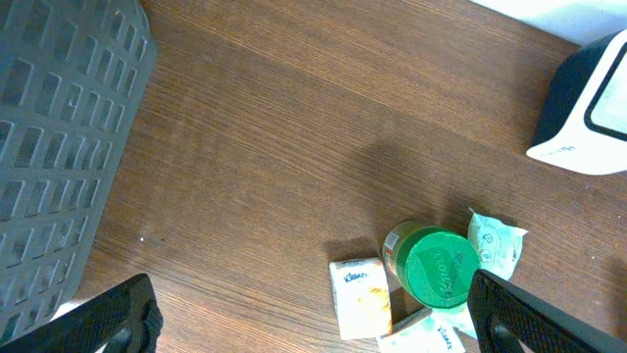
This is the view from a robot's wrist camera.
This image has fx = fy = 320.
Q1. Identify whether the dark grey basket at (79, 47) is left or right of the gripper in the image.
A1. left

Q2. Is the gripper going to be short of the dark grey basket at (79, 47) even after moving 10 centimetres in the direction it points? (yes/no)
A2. yes

